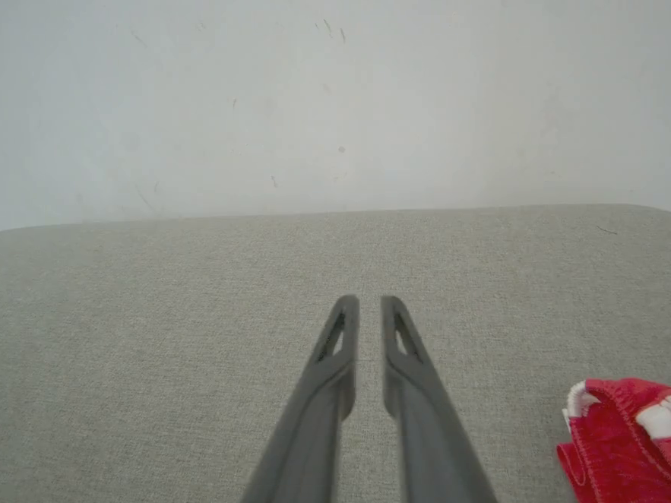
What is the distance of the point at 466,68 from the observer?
1.569ft

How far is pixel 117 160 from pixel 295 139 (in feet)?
1.093

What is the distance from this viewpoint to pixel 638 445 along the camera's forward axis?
167mm

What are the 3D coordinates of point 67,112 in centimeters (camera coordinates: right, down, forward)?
(-44.6, -23.1, 65.4)

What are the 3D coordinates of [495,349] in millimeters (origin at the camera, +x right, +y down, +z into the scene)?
(112, 69, 253)

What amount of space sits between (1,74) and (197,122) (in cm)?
33.9

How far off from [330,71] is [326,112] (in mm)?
57

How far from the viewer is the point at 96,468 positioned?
0.233 meters

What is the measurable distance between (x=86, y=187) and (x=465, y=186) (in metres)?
0.690

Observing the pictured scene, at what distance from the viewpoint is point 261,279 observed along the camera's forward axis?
14.23 inches

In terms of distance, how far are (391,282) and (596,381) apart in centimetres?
17.5

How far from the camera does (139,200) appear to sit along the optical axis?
2.396ft

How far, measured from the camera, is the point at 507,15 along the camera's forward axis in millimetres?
435

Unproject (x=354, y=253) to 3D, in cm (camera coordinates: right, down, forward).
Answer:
(1.9, 0.2, 38.0)

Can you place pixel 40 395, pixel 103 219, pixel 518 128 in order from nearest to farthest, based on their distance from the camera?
pixel 40 395, pixel 518 128, pixel 103 219

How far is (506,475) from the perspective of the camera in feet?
0.618

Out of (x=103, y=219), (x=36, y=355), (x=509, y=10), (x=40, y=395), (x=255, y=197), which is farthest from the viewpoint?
(x=103, y=219)

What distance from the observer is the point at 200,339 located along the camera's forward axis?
303 mm

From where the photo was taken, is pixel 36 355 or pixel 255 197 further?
pixel 255 197

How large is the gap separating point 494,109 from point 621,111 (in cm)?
16.8

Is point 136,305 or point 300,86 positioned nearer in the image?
point 136,305

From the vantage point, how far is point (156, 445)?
0.780 ft

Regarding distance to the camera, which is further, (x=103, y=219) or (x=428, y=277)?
(x=103, y=219)
